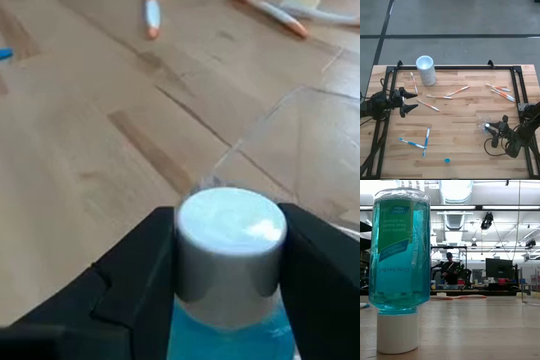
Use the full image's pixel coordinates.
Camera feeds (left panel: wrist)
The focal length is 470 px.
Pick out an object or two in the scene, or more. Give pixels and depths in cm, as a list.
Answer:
- white cap (228,306): 9.5 cm

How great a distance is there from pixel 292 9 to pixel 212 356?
0.347 m

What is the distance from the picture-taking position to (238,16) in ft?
1.327

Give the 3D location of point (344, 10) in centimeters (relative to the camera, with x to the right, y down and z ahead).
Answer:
(14.2, -14.6, 39.1)

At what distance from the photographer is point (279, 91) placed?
0.311 m

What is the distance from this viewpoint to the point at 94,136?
0.298 m

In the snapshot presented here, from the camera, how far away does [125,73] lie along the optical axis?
35.1 cm

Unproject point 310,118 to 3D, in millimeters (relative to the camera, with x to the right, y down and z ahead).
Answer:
(80, -38, 286)

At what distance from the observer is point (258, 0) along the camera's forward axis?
40.8 cm

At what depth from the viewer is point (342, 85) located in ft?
1.010

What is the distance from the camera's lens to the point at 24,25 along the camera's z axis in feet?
1.465

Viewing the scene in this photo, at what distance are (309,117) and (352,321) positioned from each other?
23.1 cm

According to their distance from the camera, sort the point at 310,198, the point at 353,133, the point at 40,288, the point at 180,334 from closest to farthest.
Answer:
the point at 180,334
the point at 40,288
the point at 310,198
the point at 353,133

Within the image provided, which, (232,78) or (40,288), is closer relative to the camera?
(40,288)

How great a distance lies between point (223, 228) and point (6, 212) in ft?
0.633

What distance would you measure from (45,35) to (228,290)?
0.388m

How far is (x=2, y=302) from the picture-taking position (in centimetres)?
21.4

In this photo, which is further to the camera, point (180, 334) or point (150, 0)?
point (150, 0)
